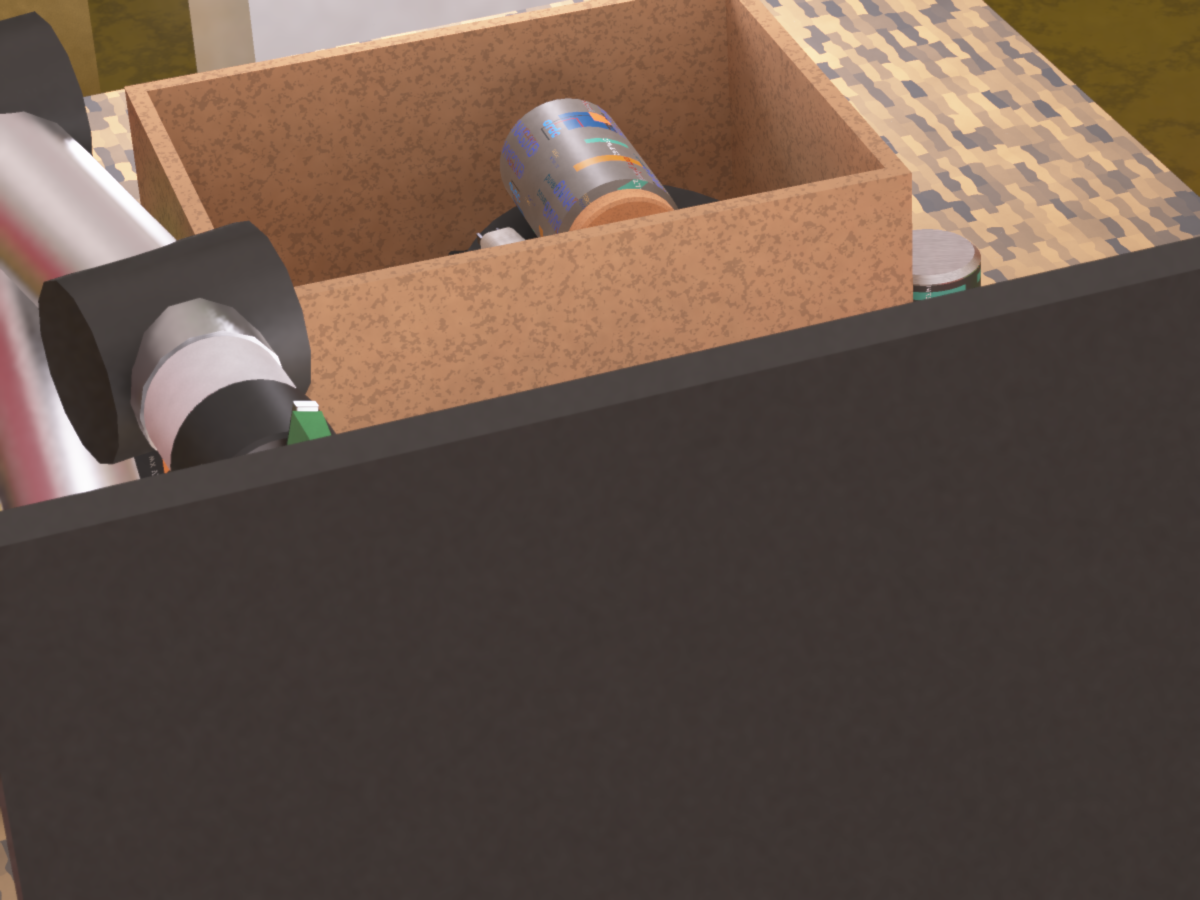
The image puts the surface at (499, 194) at a depth of 7.5 feet.
In camera coordinates, the surface at (1198, 276) has a depth of 3.9 feet.
The vector from the surface at (464, 212) to the surface at (1198, 276) has a length of 3.8 feet.
The estimated depth of the surface at (933, 261) from the camera is 7.0 feet.
The estimated depth of the surface at (775, 213) from the camera is 6.6 feet.
Of the pair the surface at (464, 212) and the surface at (476, 262), the one farther out is the surface at (464, 212).
